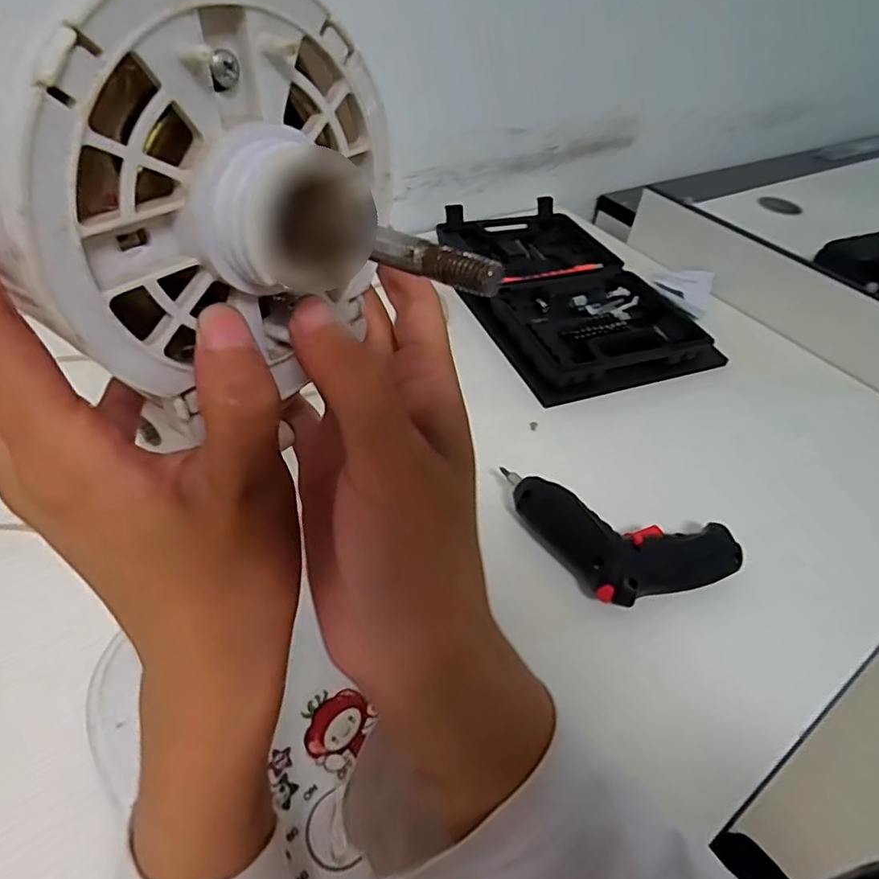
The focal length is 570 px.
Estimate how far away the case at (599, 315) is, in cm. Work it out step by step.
Endpoints: (445, 206), (655, 383)
True size ~ 34.9 cm
Size in the image = sqrt((655 - 445)**2 + (383 - 206)**2) = 275 px
Distance = focal length * true size / size in the image = 570 * 34.9 / 275 = 72.3 cm
